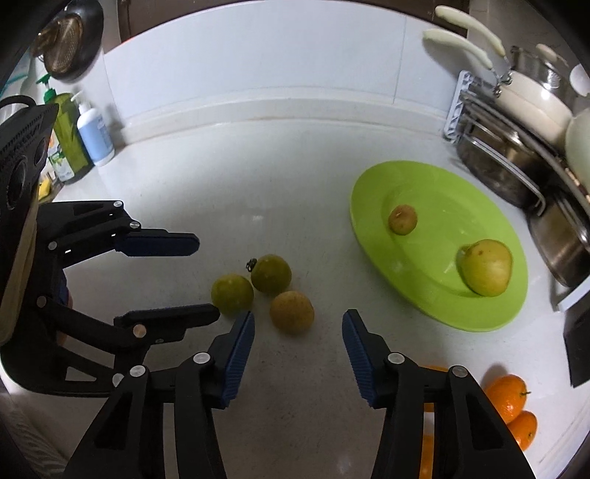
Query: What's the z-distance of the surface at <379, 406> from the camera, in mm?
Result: About 64 millimeters
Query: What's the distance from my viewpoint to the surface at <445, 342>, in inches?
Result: About 5 inches
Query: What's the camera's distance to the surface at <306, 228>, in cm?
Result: About 20 centimeters
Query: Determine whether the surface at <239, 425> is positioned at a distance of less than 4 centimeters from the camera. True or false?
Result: False
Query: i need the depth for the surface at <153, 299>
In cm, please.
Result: About 16 centimeters
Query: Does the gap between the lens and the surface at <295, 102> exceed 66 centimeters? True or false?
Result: False
